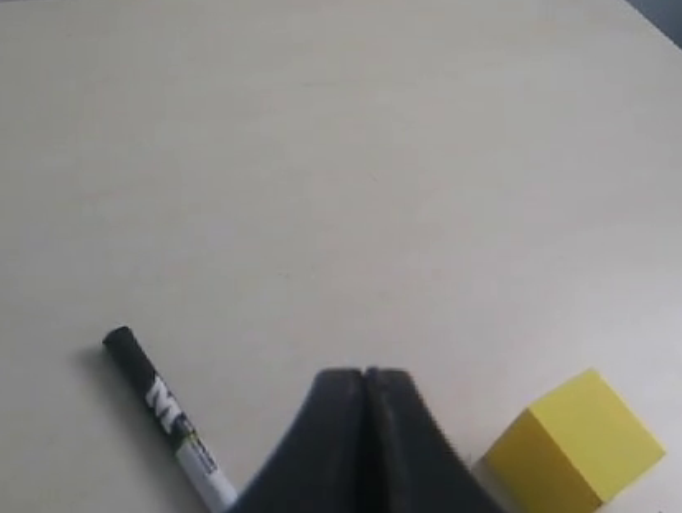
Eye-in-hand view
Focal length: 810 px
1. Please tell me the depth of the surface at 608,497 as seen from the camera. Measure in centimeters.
40.9 cm
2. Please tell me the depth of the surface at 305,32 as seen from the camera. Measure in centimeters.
70.9 cm
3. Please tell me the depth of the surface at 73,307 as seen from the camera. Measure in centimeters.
47.1 cm
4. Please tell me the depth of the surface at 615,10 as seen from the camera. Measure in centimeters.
90.2 cm
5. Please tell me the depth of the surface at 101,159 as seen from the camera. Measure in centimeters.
54.8 cm
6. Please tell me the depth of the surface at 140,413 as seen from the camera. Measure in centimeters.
44.2 cm
